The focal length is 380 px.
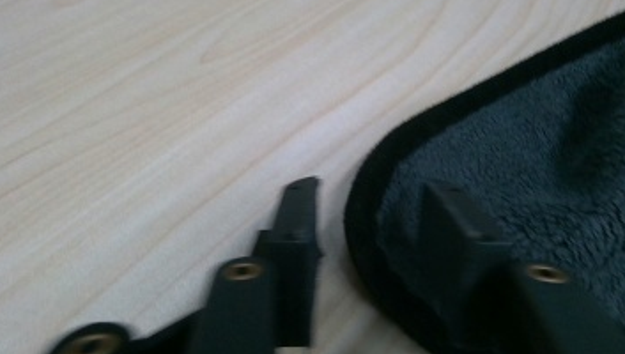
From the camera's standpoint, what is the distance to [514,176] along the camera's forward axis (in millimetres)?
103

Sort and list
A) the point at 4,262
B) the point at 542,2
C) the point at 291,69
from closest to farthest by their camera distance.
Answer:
the point at 4,262
the point at 291,69
the point at 542,2

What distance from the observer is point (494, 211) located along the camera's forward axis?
95 mm

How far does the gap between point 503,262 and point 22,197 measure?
132mm

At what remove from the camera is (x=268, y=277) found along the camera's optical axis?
0.068 meters

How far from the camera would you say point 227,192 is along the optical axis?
12.1cm

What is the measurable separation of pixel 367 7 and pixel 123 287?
0.149m

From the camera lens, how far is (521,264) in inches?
2.60

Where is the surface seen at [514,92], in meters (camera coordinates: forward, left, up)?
(0.129, -0.070, 0.029)

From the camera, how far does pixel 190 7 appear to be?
171 millimetres

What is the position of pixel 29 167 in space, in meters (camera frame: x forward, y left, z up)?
(0.125, 0.088, 0.003)

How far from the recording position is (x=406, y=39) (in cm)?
16.4

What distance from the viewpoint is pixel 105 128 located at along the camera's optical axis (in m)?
0.134

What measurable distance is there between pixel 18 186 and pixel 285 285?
0.098 m

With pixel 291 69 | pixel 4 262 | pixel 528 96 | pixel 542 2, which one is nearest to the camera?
pixel 4 262

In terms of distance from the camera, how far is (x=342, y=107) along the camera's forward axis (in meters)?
0.142

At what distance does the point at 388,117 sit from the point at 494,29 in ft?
0.256

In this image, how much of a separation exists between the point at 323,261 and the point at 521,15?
159 millimetres

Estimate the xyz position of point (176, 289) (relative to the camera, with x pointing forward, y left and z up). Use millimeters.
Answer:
(105, 37, -30)

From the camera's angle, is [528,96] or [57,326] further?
[528,96]

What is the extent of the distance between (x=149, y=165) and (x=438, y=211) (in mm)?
92

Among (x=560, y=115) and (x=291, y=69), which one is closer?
(x=560, y=115)
